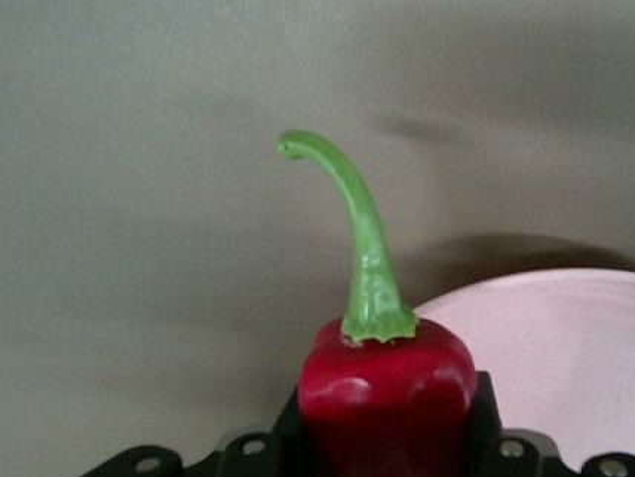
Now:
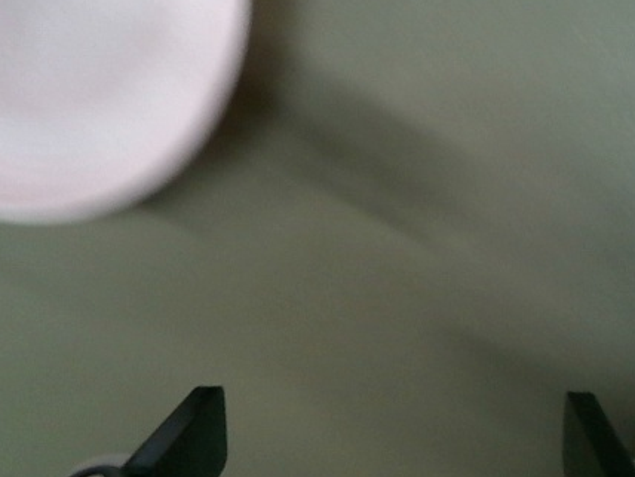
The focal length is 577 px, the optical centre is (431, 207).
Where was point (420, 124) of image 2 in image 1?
out of view
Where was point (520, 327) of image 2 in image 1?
out of view
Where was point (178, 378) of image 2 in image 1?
out of view
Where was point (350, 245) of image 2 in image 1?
out of view
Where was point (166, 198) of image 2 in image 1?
out of view
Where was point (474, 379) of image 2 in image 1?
out of view
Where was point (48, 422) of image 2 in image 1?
out of view
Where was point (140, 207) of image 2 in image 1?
out of view
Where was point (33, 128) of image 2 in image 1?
out of view
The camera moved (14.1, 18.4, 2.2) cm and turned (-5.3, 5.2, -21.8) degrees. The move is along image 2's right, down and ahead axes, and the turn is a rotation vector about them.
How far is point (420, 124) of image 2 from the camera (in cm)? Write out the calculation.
In image 1: out of view, so can't triangulate
Depth by eye ≈ 22.6 cm
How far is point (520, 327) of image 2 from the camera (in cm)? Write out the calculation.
In image 1: out of view, so can't triangulate
Depth by eye ≈ 25.5 cm
